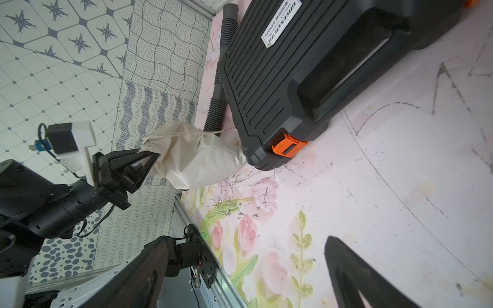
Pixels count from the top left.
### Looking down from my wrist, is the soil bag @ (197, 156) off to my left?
yes

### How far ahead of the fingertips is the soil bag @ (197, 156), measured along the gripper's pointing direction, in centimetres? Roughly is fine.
26

